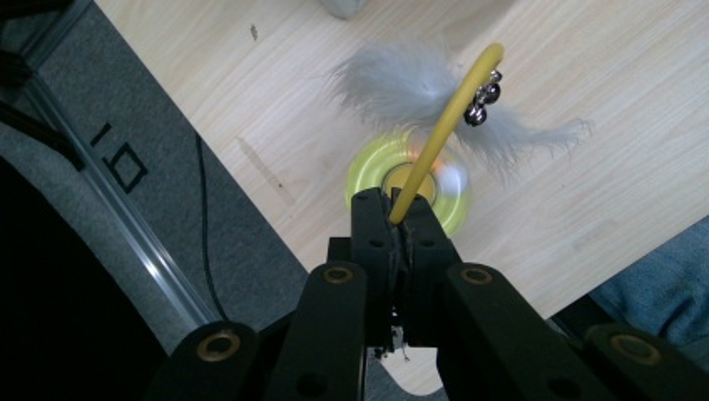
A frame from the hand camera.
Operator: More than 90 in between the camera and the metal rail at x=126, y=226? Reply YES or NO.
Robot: NO
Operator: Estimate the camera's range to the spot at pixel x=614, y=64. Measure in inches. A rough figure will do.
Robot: The camera is 12 in from the spot at pixel x=614, y=64.
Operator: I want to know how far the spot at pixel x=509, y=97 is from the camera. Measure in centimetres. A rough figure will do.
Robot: That's 31 cm.
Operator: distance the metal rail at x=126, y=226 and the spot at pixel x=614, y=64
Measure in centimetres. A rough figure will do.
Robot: Best guess: 129 cm.
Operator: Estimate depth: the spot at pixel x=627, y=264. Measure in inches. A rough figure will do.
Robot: I'd say 12 in.
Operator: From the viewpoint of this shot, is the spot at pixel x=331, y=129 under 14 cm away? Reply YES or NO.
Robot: NO
